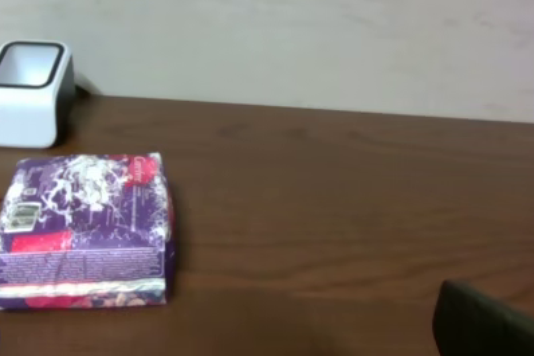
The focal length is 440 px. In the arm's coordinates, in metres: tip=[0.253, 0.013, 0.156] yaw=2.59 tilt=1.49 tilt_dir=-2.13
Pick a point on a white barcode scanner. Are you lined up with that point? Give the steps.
White barcode scanner: at (24, 94)
Spot straight below the gripper: below the picture
Offset right in the picture ≈ -0.188 m
Offset up in the picture ≈ 0.366 m
Picture right, in the arm's axes = (cos(yaw), sin(yaw)) = (cos(2.59), sin(2.59)) = (-0.852, 0.524)
Picture up, in the arm's axes = (-sin(yaw), cos(yaw)) = (-0.524, -0.852)
Move = offset right × picture right + offset up × picture up = -0.188 × (-0.852, 0.524) + 0.366 × (-0.524, -0.852) = (-0.032, -0.410) m
Target = tip + move = (0.253, 0.013) + (-0.032, -0.410) = (0.221, -0.397) m
Length of the move = √((-0.032)² + (-0.410)²) = 0.411 m
Lined up (within 0.02 m)? 0.411 ≥ 0.02, so no
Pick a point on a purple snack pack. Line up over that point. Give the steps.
Purple snack pack: at (83, 227)
Spot straight below the gripper: below the picture
Offset right in the picture ≈ -0.077 m
Offset up in the picture ≈ 0.161 m
Picture right, in the arm's axes = (cos(yaw), sin(yaw)) = (cos(2.59), sin(2.59)) = (-0.852, 0.524)
Picture up, in the arm's axes = (-sin(yaw), cos(yaw)) = (-0.524, -0.852)
Move = offset right × picture right + offset up × picture up = -0.077 × (-0.852, 0.524) + 0.161 × (-0.524, -0.852) = (-0.019, -0.178) m
Target = tip + move = (0.253, 0.013) + (-0.019, -0.178) = (0.234, -0.165) m
Length of the move = √((-0.019)² + (-0.178)²) = 0.179 m
Lined up to begin with (within 0.02 m)? 0.179 ≥ 0.02, so no
